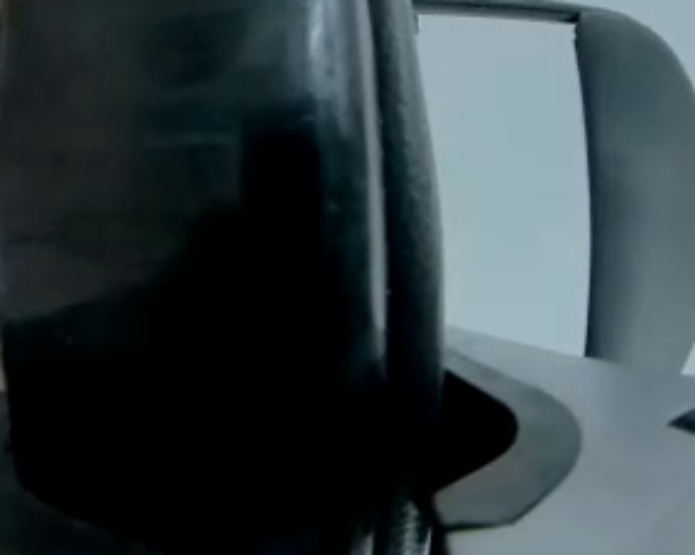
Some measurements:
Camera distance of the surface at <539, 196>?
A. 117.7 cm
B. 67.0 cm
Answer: B
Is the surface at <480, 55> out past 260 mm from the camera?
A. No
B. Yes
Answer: B
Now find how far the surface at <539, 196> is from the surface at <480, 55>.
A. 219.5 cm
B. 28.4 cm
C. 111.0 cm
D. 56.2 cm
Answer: B
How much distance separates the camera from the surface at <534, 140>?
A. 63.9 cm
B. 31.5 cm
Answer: A
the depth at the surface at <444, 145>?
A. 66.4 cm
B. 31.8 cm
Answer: A
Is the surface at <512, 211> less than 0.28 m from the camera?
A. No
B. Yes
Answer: A
